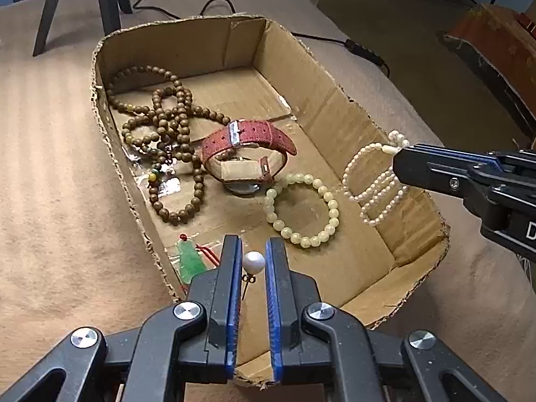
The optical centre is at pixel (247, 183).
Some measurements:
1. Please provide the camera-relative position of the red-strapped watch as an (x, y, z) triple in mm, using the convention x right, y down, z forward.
[-3, -19, 209]
